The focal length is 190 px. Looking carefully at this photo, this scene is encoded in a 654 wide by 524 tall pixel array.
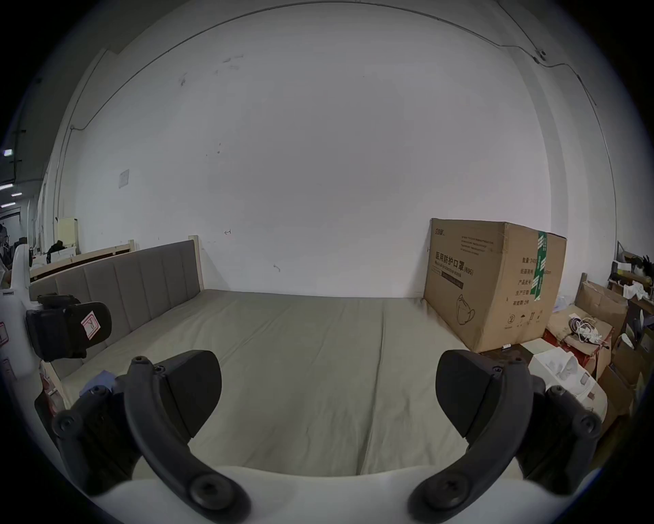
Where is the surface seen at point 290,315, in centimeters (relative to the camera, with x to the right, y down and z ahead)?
(-17.9, 25.6, 90.5)

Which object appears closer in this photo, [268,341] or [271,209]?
[268,341]

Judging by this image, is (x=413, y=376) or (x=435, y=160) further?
(x=435, y=160)

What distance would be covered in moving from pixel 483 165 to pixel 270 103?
4.746 ft

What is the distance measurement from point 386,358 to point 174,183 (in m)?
1.691

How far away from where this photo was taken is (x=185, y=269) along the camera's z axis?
1014mm

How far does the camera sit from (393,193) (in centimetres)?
102.0

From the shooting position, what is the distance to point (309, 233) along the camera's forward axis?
1099 millimetres

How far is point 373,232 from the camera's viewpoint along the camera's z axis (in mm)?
1075

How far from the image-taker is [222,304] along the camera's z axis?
98.3cm

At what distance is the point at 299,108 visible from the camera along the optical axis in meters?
0.933

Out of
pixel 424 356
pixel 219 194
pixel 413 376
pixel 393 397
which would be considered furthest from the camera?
pixel 219 194

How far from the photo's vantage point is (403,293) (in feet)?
3.732

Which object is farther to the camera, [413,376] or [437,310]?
[437,310]

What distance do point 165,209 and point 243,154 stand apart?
30.74 inches

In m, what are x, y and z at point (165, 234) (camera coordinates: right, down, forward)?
(-1.261, -0.220, 1.160)

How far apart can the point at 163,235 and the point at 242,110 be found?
43.31 inches

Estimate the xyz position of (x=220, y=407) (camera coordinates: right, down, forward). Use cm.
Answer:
(-27.3, 37.2, 35.4)

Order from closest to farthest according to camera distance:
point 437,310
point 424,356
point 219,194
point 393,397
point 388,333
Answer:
point 393,397
point 424,356
point 388,333
point 437,310
point 219,194

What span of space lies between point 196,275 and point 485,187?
6.618ft

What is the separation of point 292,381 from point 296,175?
3.292 ft

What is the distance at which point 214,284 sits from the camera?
121.0 centimetres

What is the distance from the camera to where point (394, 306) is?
1.009 m
